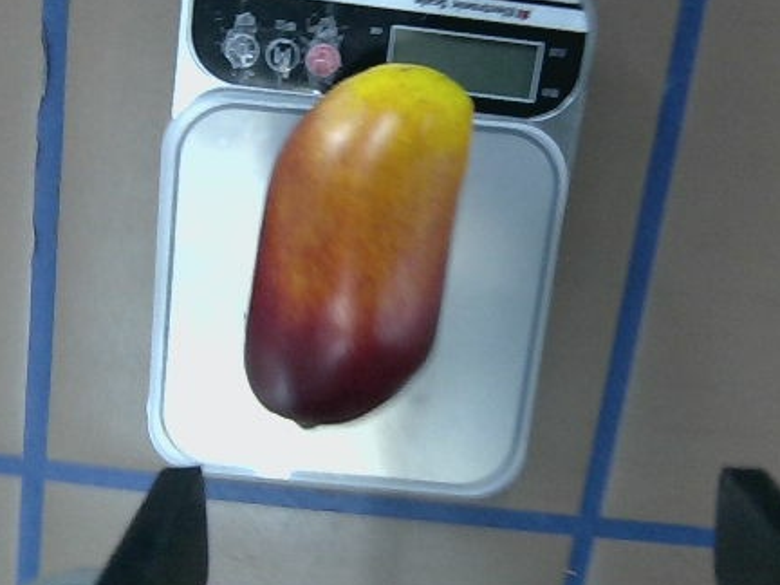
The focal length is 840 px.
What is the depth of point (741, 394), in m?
0.35
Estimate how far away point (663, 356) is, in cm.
34.2
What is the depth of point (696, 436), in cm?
34.9
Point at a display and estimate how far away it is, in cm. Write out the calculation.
Location: (464, 62)
Endpoints: (387, 55), (539, 73)
Size in pixels = √((539 − 387)² + (73 − 55)²) = 153 px
Real size ≈ 5.5 cm
Distance from the camera = focal length × real size ÷ size in pixels = 840 × 5.5 ÷ 153 = 30.2 cm
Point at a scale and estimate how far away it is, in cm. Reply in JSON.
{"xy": [508, 311], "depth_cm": 30.7}
